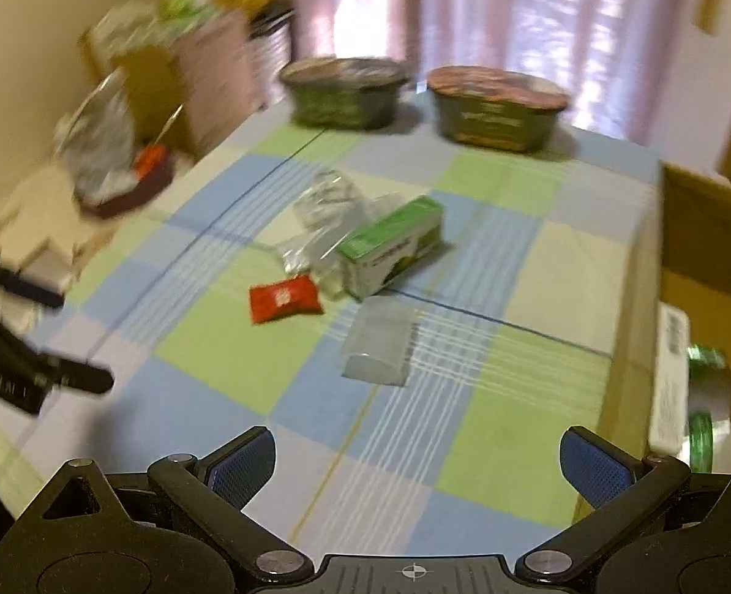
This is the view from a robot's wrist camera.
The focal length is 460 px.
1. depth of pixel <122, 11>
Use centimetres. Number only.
115.8
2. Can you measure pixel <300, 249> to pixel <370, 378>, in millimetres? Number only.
181
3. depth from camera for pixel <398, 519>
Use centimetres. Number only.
29.5
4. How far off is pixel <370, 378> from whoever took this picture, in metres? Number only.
0.381
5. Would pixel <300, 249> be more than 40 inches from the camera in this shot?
nope
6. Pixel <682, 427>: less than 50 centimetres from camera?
yep
